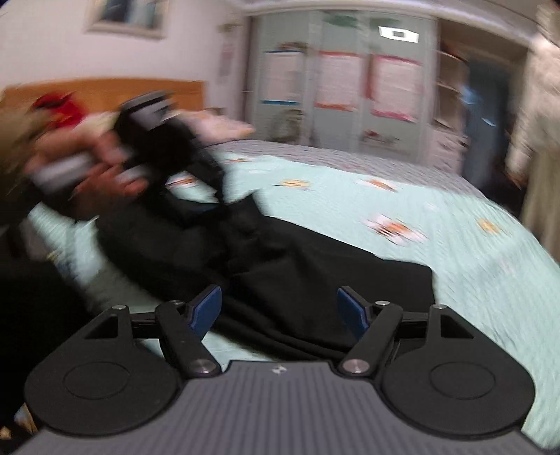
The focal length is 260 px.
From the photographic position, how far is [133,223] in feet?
1.291

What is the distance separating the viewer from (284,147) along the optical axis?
174.3 cm

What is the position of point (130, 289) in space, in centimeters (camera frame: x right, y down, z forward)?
(-18.2, 7.3, 27.2)

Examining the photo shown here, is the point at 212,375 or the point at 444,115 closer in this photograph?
the point at 212,375

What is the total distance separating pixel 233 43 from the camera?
97.29 inches

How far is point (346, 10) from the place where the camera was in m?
2.053

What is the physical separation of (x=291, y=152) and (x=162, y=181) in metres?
1.290

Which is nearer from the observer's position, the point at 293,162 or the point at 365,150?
the point at 293,162

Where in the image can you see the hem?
[280, 345]

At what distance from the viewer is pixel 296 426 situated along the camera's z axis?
0.131ft

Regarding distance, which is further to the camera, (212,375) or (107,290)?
(107,290)

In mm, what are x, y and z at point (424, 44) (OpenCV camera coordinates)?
(1472, -1895, 1870)

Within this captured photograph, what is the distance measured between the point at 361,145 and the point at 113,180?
107.70 inches

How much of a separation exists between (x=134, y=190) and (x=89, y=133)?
0.074 meters

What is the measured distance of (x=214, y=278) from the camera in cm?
29.6

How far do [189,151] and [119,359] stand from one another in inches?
9.30

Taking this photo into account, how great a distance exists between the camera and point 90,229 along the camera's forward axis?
0.392 metres

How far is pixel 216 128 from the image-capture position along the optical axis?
5.708 feet
